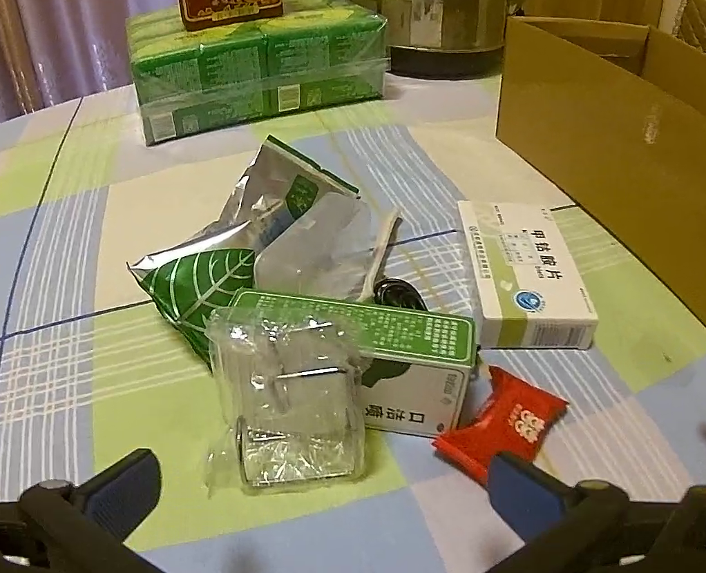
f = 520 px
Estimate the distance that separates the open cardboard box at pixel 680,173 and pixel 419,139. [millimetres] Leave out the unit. 254
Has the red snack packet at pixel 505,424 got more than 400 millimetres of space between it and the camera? no
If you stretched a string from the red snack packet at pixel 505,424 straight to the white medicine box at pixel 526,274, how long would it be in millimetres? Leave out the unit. 108
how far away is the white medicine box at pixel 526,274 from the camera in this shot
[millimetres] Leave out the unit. 301
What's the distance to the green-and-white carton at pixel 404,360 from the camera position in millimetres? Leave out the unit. 214
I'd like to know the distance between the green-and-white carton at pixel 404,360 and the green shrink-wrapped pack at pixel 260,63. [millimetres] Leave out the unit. 373
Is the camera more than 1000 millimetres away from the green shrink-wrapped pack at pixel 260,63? no
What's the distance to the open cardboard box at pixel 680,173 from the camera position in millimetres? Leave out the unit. 288
